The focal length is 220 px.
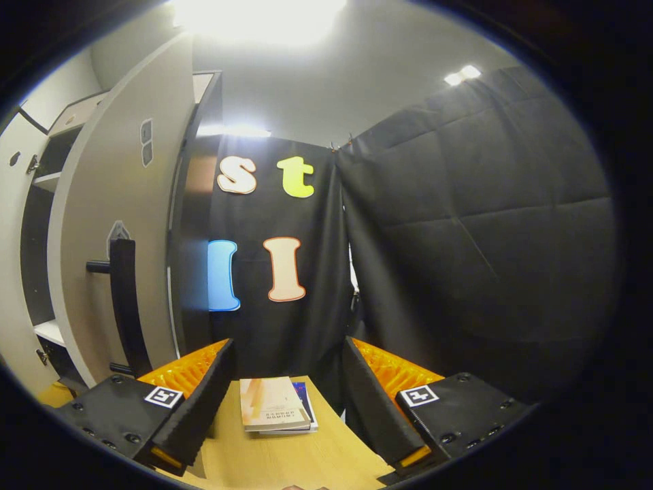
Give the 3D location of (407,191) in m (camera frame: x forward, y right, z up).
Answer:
(0.720, 0.295, 0.213)

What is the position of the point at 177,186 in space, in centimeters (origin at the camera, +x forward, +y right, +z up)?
(27.6, -23.2, 11.1)

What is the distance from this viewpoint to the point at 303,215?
3.326 ft

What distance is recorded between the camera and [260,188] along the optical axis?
3.034ft

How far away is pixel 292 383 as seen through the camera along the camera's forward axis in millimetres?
626

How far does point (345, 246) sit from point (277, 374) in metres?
0.758

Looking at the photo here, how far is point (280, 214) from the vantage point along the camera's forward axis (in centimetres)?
95.3

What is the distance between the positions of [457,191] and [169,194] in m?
0.708

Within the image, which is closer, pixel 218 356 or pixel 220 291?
pixel 218 356

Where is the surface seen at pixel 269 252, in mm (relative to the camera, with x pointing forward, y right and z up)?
(891, -238, -37)

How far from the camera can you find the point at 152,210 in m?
0.205

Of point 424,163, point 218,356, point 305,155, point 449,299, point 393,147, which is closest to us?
point 218,356

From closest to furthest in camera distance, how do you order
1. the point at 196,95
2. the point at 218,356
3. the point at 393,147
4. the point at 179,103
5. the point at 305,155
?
the point at 218,356 → the point at 179,103 → the point at 196,95 → the point at 393,147 → the point at 305,155

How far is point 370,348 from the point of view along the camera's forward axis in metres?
0.127

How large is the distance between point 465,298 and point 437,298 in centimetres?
9.9

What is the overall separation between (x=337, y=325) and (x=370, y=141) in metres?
0.977

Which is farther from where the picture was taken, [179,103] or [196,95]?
[196,95]

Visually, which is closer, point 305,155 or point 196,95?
point 196,95

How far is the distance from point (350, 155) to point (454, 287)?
0.843m

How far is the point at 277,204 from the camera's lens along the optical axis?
957mm

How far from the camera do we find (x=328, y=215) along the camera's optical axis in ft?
3.491

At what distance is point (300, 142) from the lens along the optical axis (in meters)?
1.121

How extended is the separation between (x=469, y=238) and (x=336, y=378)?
945 mm
